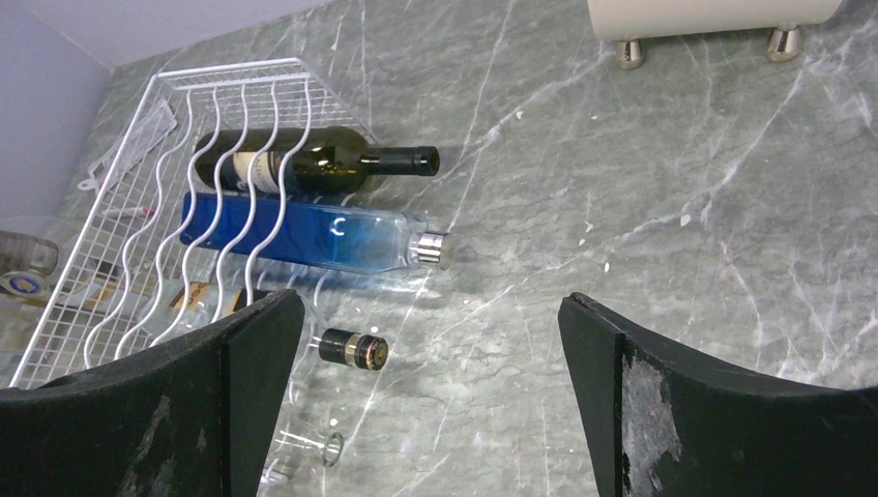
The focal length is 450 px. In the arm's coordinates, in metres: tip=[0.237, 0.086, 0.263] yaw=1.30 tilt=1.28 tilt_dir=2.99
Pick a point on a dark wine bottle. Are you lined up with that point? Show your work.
Dark wine bottle: at (330, 168)
Spot straight below the gripper: (549, 378)
Gap right in the image ≈ -0.194 m
Gap up in the image ≈ 0.207 m
Image right, in the arm's axes = (cos(yaw), sin(yaw)) = (cos(1.30), sin(1.30)) = (0.267, 0.964)
Image up, in the arm's axes = (-sin(yaw), cos(yaw)) = (-0.964, 0.267)
Move = gap right × image right + gap up × image up = -0.194 × (0.267, 0.964) + 0.207 × (-0.964, 0.267) = (-0.251, -0.132) m
Goal = tip + move = (0.237, 0.086) + (-0.251, -0.132) = (-0.014, -0.046) m
Distance to move = √((-0.251)² + (-0.132)²) = 0.284 m
Lined up (within 0.02 m)? 0.284 ≥ 0.02, so no
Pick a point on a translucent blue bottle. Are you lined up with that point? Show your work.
Translucent blue bottle: at (346, 238)
Spot straight below the gripper: (549, 378)
Gap right in the image ≈ -0.162 m
Gap up in the image ≈ 0.121 m
Image right, in the arm's axes = (cos(yaw), sin(yaw)) = (cos(1.30), sin(1.30)) = (0.267, 0.964)
Image up, in the arm's axes = (-sin(yaw), cos(yaw)) = (-0.964, 0.267)
Move = gap right × image right + gap up × image up = -0.162 × (0.267, 0.964) + 0.121 × (-0.964, 0.267) = (-0.160, -0.124) m
Goal = tip + move = (0.237, 0.086) + (-0.160, -0.124) = (0.077, -0.038) m
Distance to move = √((-0.160)² + (-0.124)²) = 0.202 m
Lined up (within 0.02 m)? 0.202 ≥ 0.02, so no
